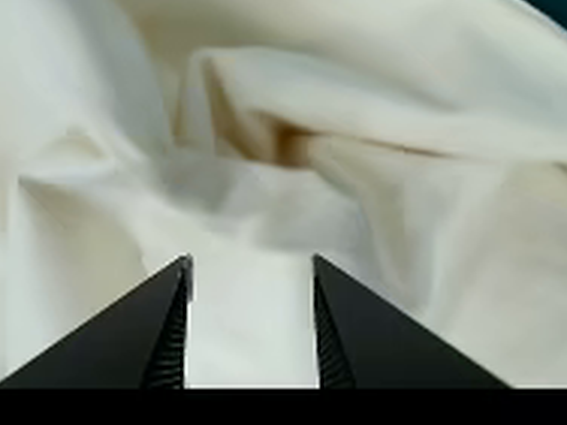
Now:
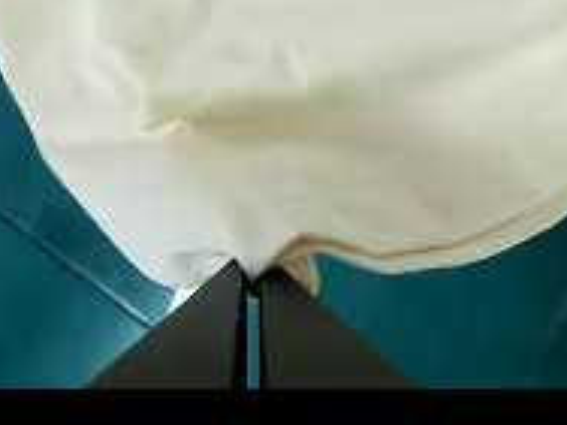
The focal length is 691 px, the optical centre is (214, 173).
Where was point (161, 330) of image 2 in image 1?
on the gripper
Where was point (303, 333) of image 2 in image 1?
on the gripper
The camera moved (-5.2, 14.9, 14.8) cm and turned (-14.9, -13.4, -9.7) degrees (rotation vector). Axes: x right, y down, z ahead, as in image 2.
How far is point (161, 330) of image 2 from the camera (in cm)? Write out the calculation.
Same point in image 1: it moves with the camera, so can't triangulate
Estimated depth: about 12.1 cm
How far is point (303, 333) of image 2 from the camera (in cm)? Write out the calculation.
Same point in image 1: it moves with the camera, so can't triangulate
Estimated depth: about 12.4 cm
